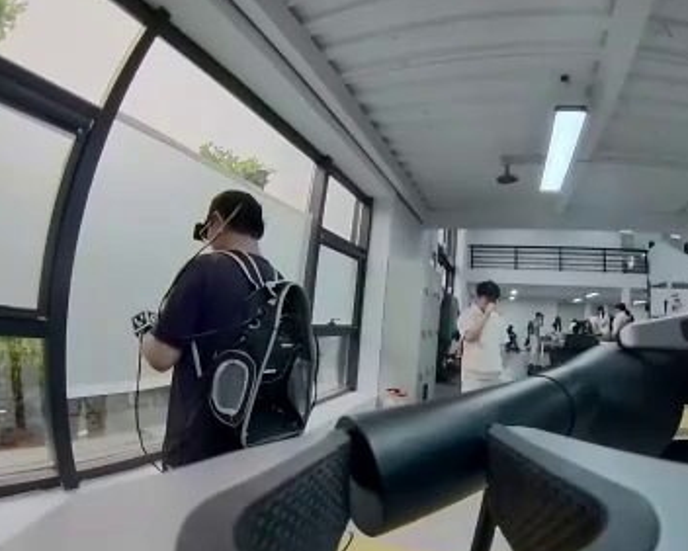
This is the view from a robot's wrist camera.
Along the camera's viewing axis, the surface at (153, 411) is 1418 mm out.
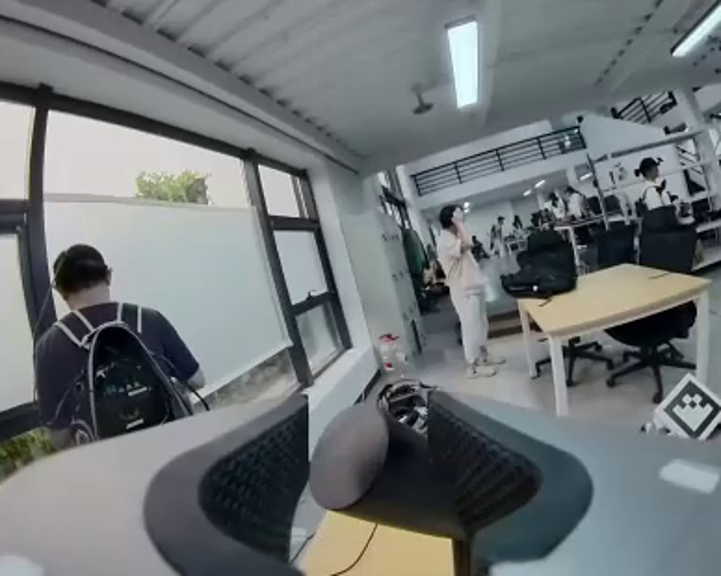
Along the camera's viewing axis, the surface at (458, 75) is 1720 mm out.
